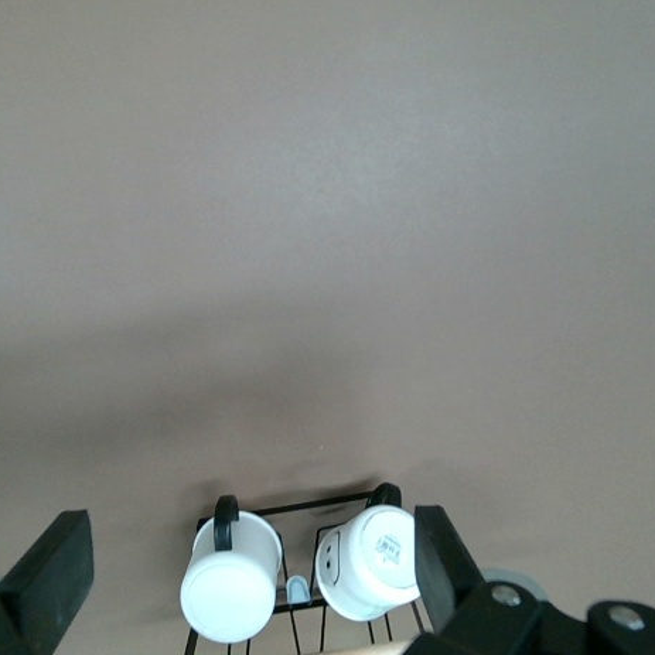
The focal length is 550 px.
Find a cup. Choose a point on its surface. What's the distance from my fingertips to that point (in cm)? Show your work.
Where the fingertips would meet: pixel (254, 517), depth ≈ 16.4 cm
Cup: pixel (228, 584), depth ≈ 48.1 cm
Ahead = object depth - fingertip depth = 48.1 - 16.4 = 31.7 cm
Right of the fingertips ≈ -4.4 cm
Down from the fingertips ≈ 17.7 cm
Total distance = sqrt(ahead^2 + right^2 + down^2) = sqrt(31.7^2 + (-4.4)^2 + 17.7^2) = 36.6 cm
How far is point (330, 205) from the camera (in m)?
0.581
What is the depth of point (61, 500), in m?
0.632
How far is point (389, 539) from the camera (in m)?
0.489
